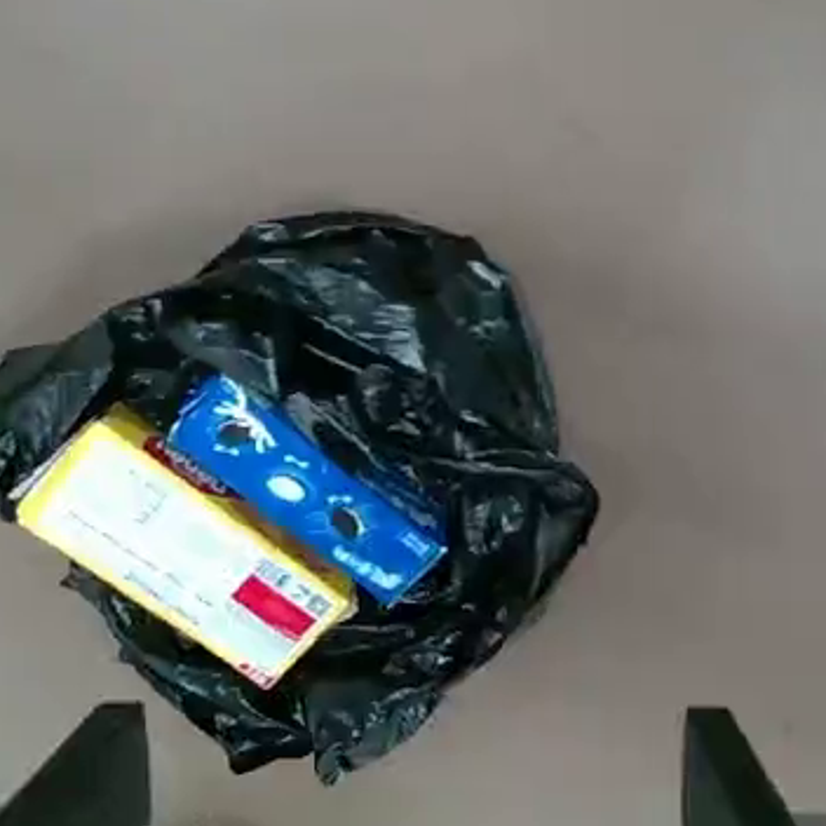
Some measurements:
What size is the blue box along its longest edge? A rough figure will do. Probably 18 cm.
